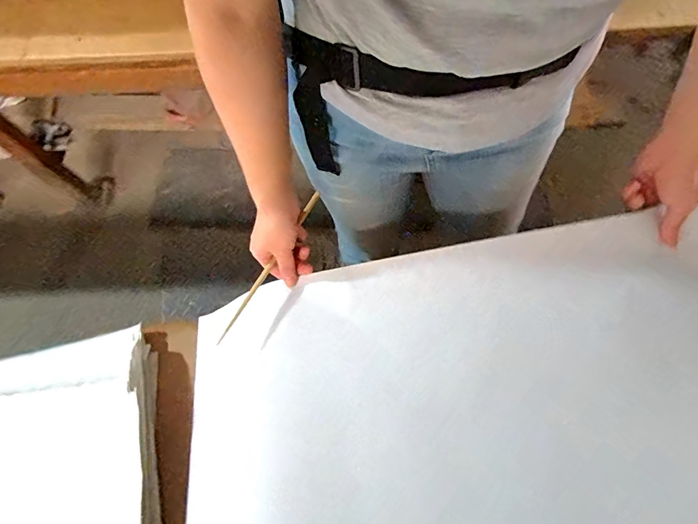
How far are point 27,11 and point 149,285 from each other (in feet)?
2.47

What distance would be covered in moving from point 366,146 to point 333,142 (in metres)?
0.04

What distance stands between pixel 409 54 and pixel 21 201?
4.157ft

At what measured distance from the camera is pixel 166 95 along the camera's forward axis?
3.366ft

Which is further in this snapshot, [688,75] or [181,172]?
[181,172]

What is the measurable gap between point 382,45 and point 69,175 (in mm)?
1261

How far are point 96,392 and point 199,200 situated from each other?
33.88 inches

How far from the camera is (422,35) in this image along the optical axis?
0.30 meters

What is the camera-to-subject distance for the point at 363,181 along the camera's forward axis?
53.6 cm

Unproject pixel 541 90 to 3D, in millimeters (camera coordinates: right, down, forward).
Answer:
(172, -153, 359)

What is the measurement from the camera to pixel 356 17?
1.014ft

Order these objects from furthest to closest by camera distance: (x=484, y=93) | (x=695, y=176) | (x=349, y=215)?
(x=349, y=215), (x=695, y=176), (x=484, y=93)

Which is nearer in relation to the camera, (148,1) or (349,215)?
(349,215)

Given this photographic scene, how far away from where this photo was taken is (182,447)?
60.3 centimetres

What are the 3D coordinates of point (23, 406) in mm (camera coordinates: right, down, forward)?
(-446, 199, 563)

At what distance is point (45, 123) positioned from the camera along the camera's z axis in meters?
1.06

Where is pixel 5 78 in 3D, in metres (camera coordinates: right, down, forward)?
(-0.622, -0.332, 0.745)

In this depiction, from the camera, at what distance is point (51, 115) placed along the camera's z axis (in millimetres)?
1058

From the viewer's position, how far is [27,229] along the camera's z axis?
1.19 meters

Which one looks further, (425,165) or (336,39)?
(425,165)

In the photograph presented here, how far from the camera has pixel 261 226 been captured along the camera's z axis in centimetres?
48.5

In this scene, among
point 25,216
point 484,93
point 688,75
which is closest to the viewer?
point 484,93

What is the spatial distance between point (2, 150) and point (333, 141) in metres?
1.03
